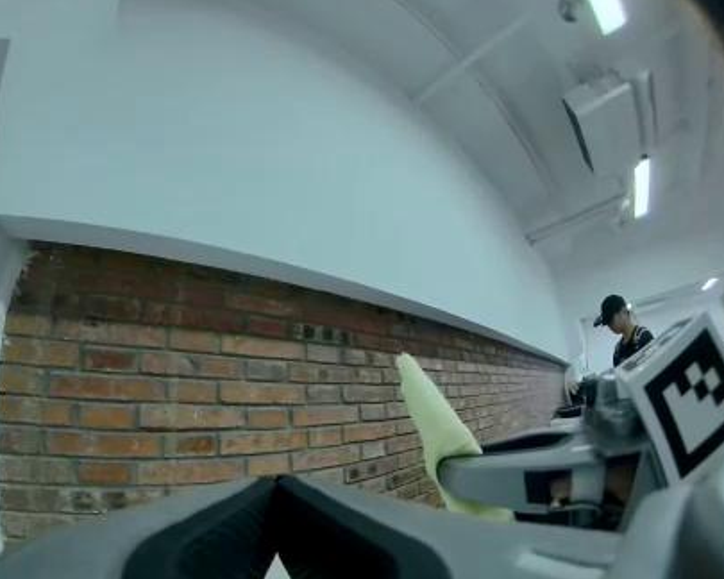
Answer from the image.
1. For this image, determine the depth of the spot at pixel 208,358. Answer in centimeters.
51.4 centimeters.
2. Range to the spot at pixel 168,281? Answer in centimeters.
51.0 centimeters.
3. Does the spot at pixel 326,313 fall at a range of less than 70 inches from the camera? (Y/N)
Y.
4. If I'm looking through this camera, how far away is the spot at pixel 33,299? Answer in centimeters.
28.3 centimeters.
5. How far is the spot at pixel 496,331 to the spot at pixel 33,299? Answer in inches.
72.3 inches.
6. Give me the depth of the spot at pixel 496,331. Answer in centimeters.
149.3 centimeters.
